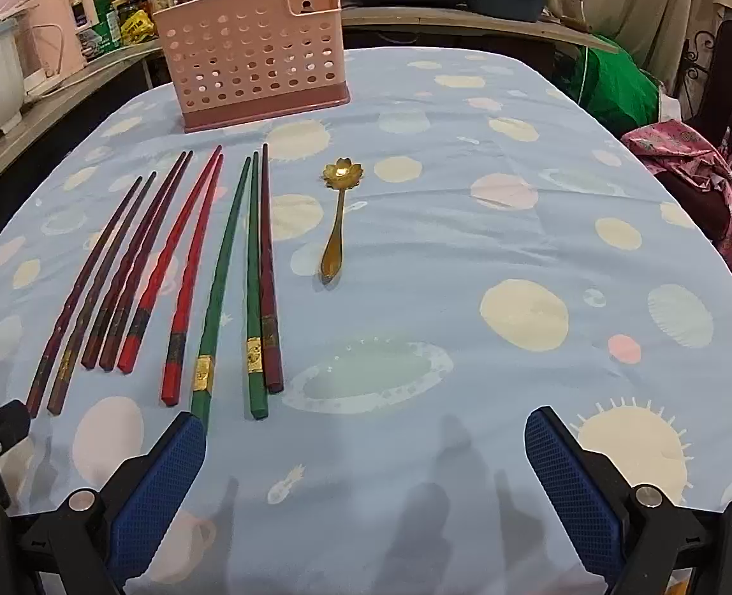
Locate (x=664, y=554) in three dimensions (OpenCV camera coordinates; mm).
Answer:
(53, 46, 44)

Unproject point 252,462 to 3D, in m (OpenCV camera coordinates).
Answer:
(-0.046, 0.067, 0.146)

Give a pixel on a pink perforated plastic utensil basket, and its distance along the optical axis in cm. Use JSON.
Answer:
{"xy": [254, 53], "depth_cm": 32.2}

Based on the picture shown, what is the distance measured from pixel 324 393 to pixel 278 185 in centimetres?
17.5

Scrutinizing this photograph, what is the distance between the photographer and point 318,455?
148 mm

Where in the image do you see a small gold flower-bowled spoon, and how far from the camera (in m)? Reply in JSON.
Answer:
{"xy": [338, 222], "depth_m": 0.245}

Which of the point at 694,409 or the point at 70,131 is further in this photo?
the point at 70,131

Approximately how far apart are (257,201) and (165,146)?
0.585 ft

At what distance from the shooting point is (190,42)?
0.303m

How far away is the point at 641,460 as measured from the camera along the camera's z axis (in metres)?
0.130

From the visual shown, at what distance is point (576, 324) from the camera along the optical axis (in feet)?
0.596

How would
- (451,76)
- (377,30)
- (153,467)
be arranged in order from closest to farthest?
(153,467), (451,76), (377,30)

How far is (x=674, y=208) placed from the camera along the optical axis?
0.812ft

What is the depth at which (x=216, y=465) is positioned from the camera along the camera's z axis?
14.5 centimetres

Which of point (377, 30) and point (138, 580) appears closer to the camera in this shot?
point (138, 580)

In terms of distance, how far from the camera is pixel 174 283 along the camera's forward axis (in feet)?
0.717

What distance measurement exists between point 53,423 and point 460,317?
0.740 ft

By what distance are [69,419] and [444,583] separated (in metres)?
0.194

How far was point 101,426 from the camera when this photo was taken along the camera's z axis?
6.18 inches
